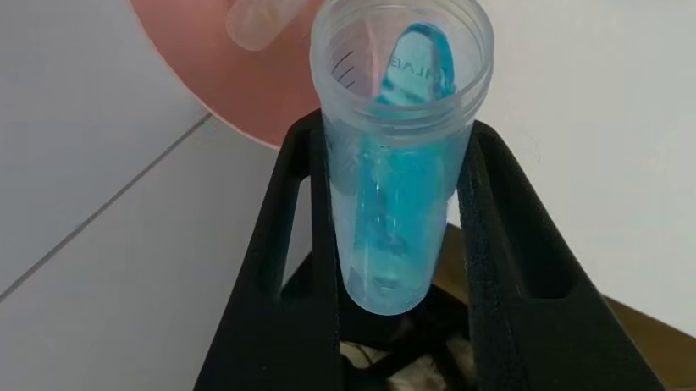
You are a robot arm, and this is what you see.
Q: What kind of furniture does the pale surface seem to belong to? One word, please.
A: Table
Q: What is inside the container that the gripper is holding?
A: A translucent blue object
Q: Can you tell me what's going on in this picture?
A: A black gripper is holding an open, clear plastic tube with a translucent blue object inside, above a white surface with a pink dish on it.
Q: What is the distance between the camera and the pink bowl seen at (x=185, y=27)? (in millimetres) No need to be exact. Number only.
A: 290
